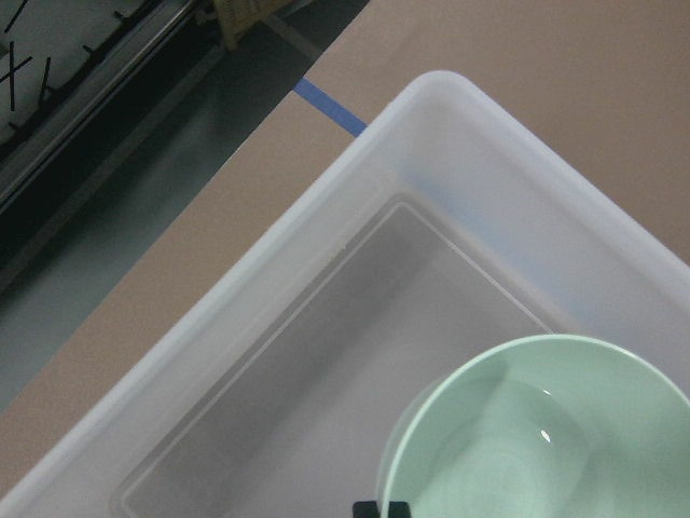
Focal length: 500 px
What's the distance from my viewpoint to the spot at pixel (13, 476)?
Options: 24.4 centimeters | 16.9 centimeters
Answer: 24.4 centimeters
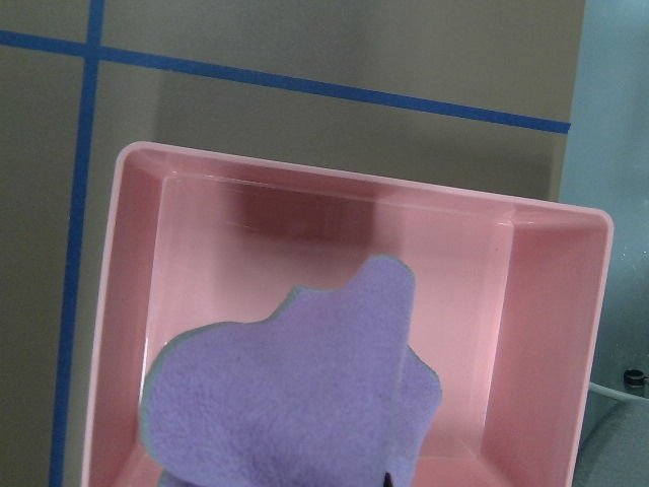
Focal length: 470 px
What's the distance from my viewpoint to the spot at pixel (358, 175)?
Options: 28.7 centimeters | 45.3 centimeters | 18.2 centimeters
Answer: 28.7 centimeters
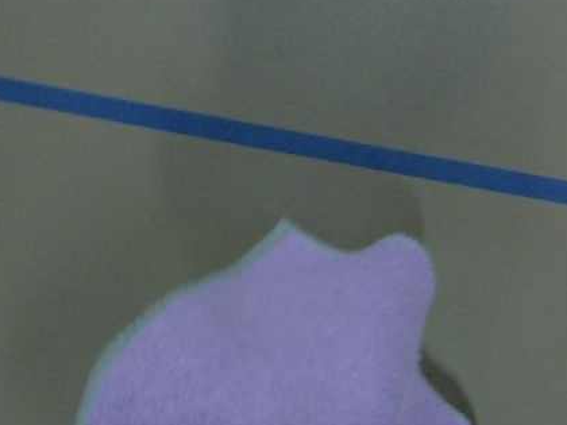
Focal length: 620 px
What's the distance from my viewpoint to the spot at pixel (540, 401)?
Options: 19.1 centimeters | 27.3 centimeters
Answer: 27.3 centimeters
